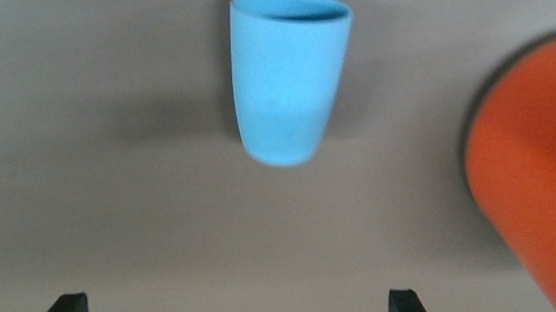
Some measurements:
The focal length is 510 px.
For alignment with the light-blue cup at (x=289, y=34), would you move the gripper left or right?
Right
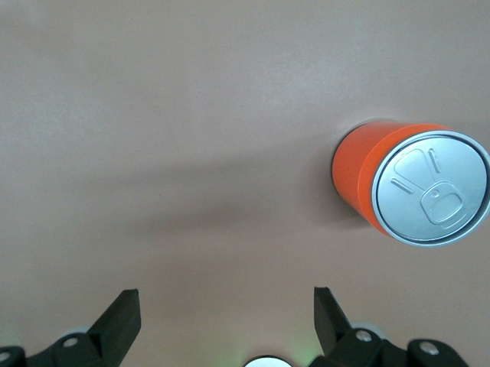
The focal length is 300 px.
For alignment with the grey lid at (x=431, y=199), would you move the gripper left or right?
Right
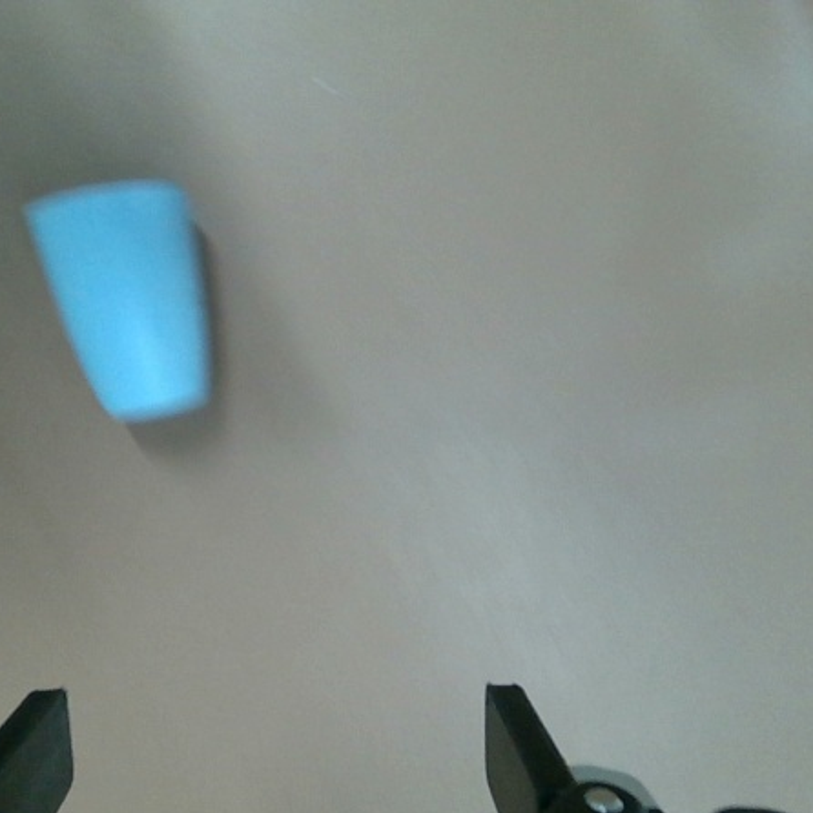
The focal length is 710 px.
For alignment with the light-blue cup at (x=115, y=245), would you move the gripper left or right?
Left
